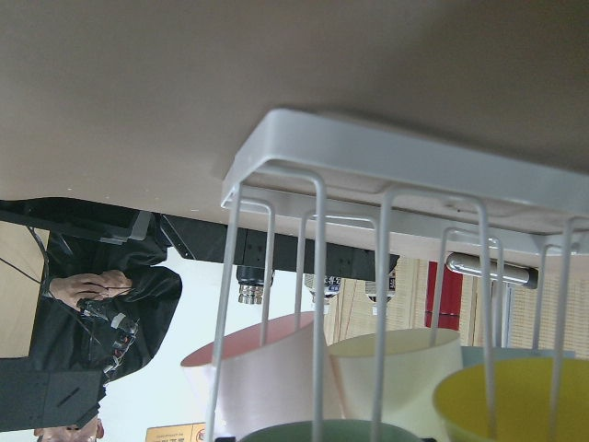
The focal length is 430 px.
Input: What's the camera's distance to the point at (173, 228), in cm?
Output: around 48.5 centimeters
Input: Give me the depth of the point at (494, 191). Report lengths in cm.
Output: around 13.6 centimeters
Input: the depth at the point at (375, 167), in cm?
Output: around 12.4 centimeters
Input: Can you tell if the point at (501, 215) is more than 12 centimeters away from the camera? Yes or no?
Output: yes
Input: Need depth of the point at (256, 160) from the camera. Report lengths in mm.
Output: around 130 millimeters
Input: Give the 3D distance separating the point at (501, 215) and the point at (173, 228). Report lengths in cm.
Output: around 35.0 centimeters
